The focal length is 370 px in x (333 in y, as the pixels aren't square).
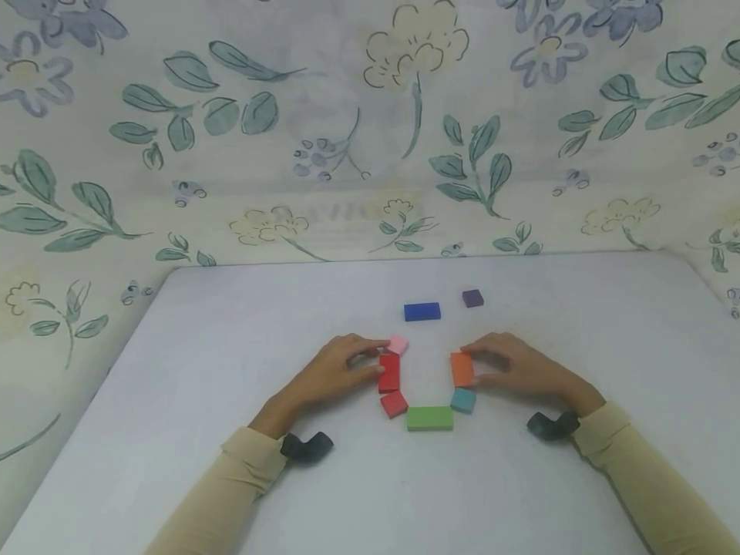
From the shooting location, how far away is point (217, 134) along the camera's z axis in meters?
0.55

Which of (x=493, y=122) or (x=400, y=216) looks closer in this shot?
(x=493, y=122)

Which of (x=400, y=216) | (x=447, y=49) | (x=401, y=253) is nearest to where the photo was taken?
(x=447, y=49)

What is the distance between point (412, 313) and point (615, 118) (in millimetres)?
443

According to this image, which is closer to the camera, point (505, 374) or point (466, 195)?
point (505, 374)

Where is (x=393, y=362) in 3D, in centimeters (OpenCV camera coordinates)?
(3.6, 14.3, 56.3)

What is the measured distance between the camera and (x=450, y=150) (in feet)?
1.78

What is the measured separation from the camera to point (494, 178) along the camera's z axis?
1.925 feet

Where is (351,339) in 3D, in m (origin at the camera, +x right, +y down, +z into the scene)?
(-0.026, 0.102, 0.559)

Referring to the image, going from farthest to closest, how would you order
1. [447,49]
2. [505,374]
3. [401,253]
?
[401,253]
[505,374]
[447,49]

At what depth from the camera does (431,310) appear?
0.62m

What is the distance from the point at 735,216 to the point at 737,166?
8.9 cm

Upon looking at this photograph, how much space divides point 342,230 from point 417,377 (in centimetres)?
31.5

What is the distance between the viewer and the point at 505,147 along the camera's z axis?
1.787 feet

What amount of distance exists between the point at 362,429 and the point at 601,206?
557mm

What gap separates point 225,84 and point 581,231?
61.5 centimetres

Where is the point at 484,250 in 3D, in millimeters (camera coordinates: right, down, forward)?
(224, -59, 708)

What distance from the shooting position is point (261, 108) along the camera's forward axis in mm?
509

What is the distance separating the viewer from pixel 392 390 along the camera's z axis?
53.1cm

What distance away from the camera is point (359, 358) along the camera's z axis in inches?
22.76

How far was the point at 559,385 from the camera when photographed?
465 mm

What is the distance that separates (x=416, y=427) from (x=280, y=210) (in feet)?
1.42

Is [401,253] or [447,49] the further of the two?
[401,253]
